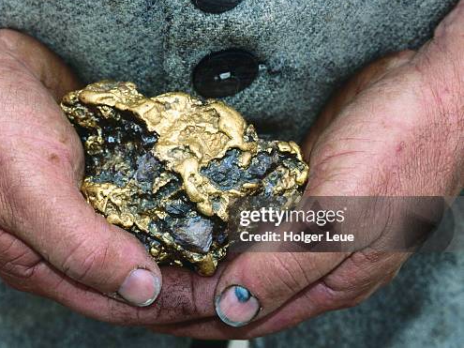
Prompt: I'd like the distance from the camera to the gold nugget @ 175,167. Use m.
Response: About 0.38 metres

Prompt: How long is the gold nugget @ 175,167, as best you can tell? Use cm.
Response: About 9 centimetres

